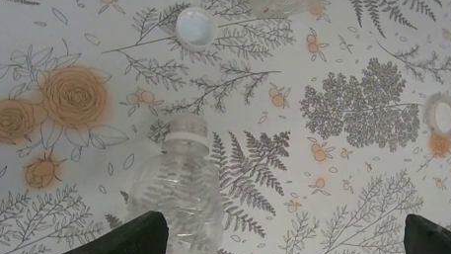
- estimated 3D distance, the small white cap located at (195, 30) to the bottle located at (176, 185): 121 mm
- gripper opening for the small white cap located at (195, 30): 31 mm
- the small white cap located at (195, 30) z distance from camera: 299 mm
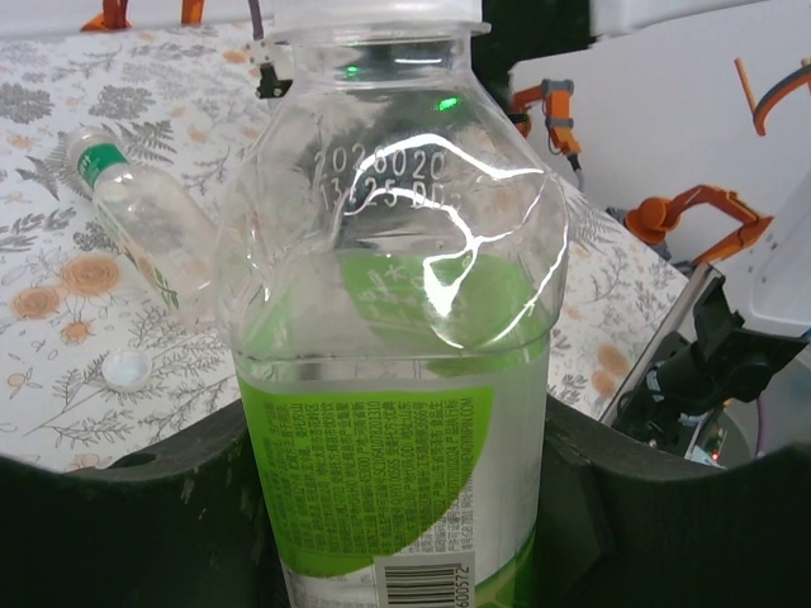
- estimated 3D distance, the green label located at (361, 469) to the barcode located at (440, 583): 26 mm
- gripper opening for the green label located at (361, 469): 33 mm
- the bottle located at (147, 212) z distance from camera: 384 mm
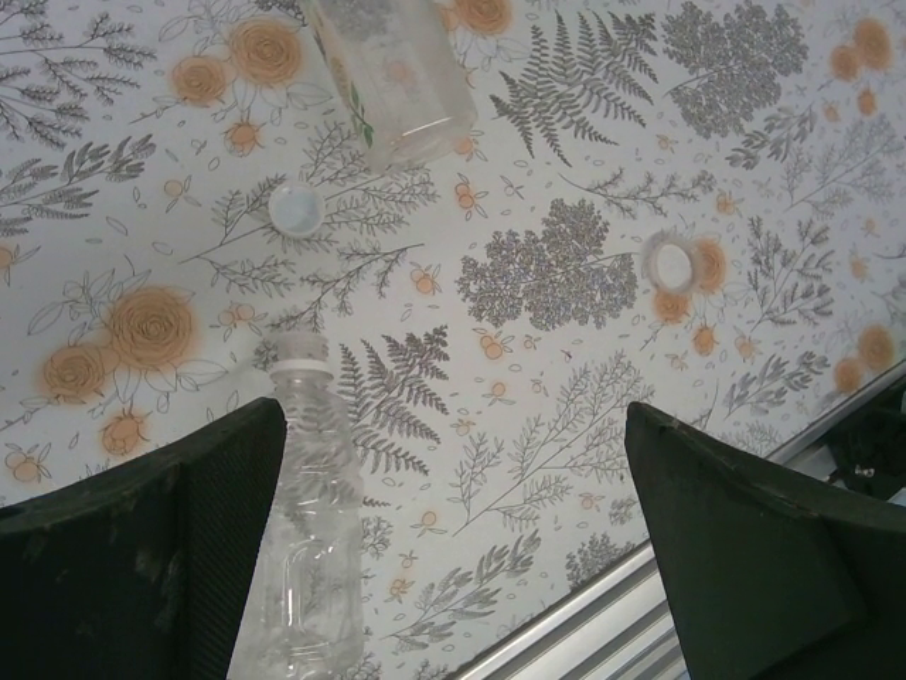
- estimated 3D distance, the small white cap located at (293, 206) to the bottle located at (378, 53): 94 mm
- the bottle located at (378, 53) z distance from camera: 293 mm
